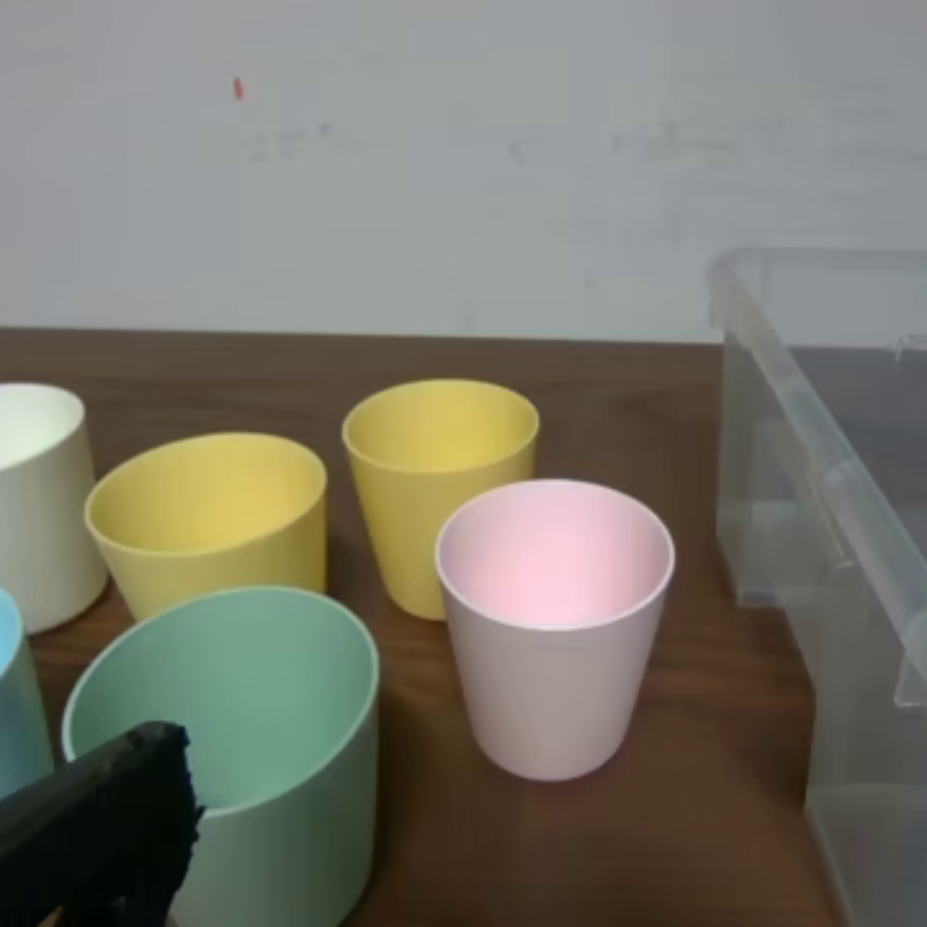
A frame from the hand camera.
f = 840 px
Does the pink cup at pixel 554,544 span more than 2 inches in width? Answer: Yes
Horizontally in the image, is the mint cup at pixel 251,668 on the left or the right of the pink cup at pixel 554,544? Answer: Left
